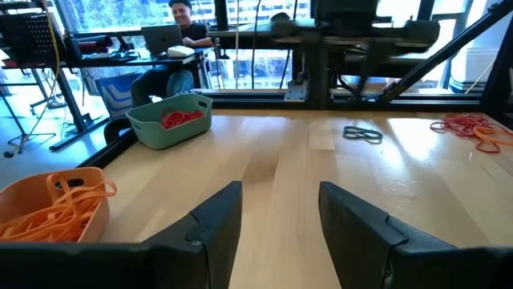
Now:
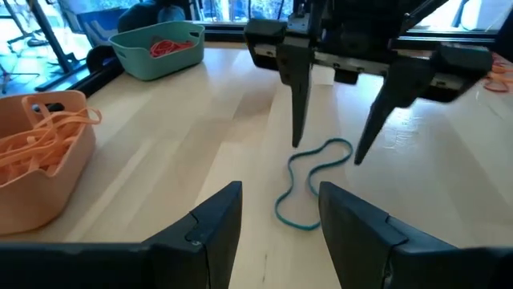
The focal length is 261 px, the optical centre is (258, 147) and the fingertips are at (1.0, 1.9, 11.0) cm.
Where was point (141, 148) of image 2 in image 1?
[153, 218]
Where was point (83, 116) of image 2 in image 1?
[100, 190]
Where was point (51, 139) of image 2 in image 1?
[70, 215]
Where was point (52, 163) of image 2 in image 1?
[67, 239]
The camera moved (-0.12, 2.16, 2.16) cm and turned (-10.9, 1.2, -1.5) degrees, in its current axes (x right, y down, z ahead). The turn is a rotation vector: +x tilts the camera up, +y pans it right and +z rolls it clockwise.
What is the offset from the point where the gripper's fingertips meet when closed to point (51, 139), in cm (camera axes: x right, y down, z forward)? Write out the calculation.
Same point in image 1: (70, 215)
Lens distortion: small
Corrected for the turn = (70, 215) rotated by (10.9, -1.2, 1.5) degrees = (66, 160)
Disparity in y = 160 − 139 = 21 px
Pixels from centre = 160 − 147 = 13 px
Depth = (focal length × move down − pixels from centre × move ahead) ÷ disparity = (261 × 2.16 − 13 × 2.16) ÷ 21 = (563.76 − 28.08) ÷ 21 = 535.68 ÷ 21 = 25.5 cm
Right of the camera ≈ -20.6 cm
Down from the camera ≈ -0.8 cm
From the fingertips = (right, down, depth) − fingertips = (-20.6, -0.8, 25.5) − (1.0, 1.9, 11.0) = (-21.6, -2.7, 14.5) cm
Between the fingers? no
